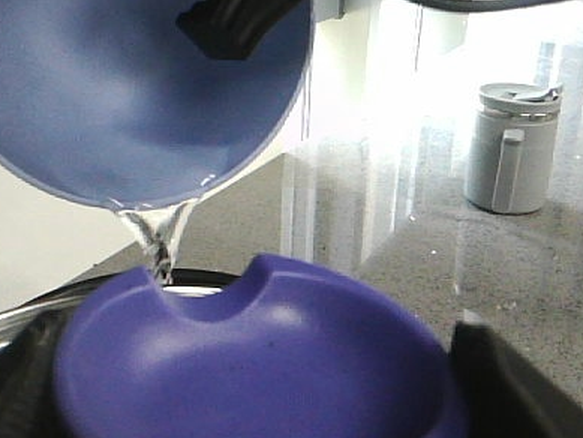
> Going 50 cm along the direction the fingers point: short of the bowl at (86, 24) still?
No
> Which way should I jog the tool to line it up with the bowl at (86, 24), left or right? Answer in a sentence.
To line up with the bowl at (86, 24), the gripper must shift left.
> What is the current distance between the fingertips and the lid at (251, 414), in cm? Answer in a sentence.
Measured at the fingertips, my distance to the lid at (251, 414) is 0.7 cm.
